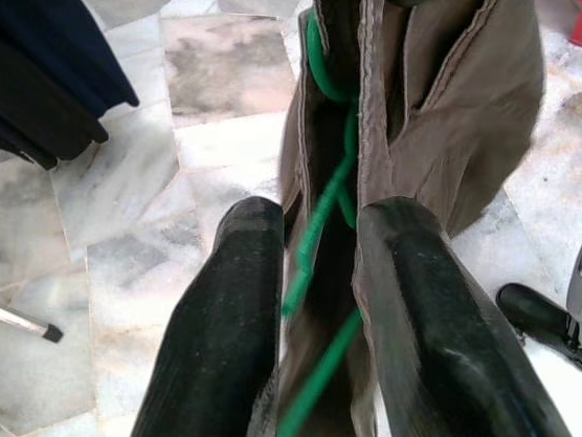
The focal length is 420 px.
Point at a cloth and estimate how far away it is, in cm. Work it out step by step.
Pixel: (32, 6)
Edges: (7, 40), (81, 3)
Span in the image = sqrt((81 - 7)^2 + (40 - 3)^2) = 83 px
True span ≈ 12.6 cm
Distance from the camera = focal length * true span / span in the image = 420 * 12.6 / 83 = 63.8 cm
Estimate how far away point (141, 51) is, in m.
1.084
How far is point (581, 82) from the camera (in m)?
0.850
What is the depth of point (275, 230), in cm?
8.3
